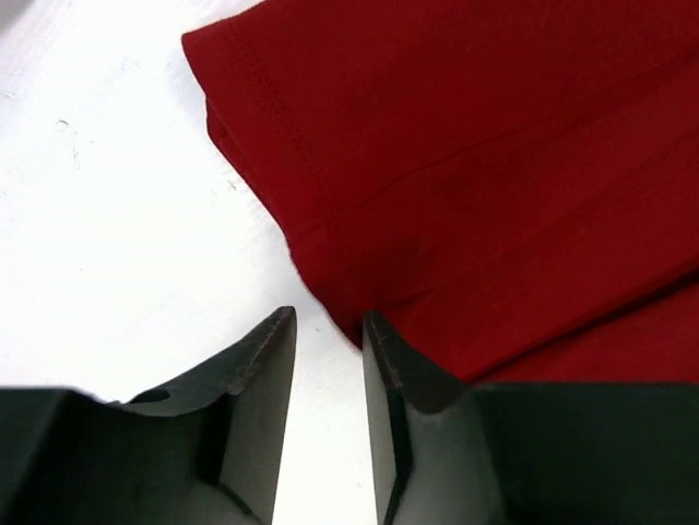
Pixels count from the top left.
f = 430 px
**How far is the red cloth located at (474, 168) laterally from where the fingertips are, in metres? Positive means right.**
0.056

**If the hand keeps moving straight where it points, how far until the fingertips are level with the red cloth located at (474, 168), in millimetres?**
56

